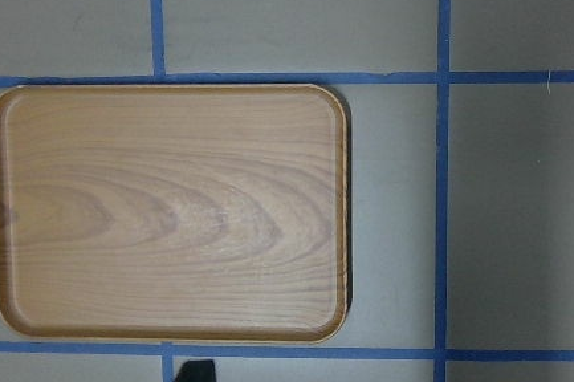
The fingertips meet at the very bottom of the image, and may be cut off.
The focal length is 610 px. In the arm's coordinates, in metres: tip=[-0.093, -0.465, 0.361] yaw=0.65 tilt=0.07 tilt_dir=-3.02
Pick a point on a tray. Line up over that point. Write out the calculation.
Tray: at (169, 208)
Going straight down, the gripper lands at: (391, 187)
Offset right in the picture ≈ -0.194 m
Offset up in the picture ≈ -0.017 m
Picture right, in the arm's axes = (cos(yaw), sin(yaw)) = (cos(0.65), sin(0.65)) = (0.796, 0.605)
Picture up, in the arm's axes = (-sin(yaw), cos(yaw)) = (-0.605, 0.796)
Move = offset right · picture right + offset up · picture up = -0.194 · (0.796, 0.605) + (-0.017) · (-0.605, 0.796) = (-0.144, -0.131) m
Target = tip + move = (-0.093, -0.465) + (-0.144, -0.131) = (-0.237, -0.596) m
Length of the move = √((-0.144)² + (-0.131)²) = 0.195 m
Lined up before the move (within 0.02 m)? 0.195 ≥ 0.02, so no
